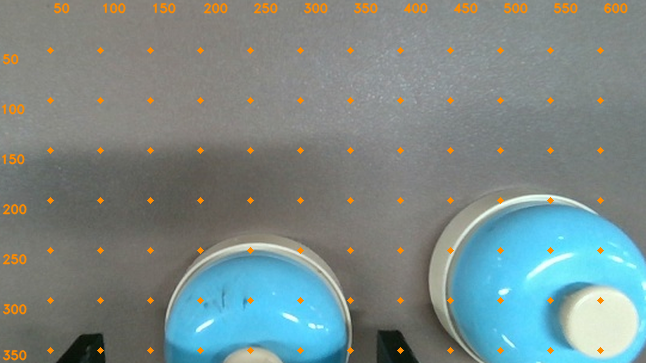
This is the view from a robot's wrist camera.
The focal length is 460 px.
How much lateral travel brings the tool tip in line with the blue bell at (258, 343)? 7 mm right
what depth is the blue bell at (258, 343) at About 124 mm
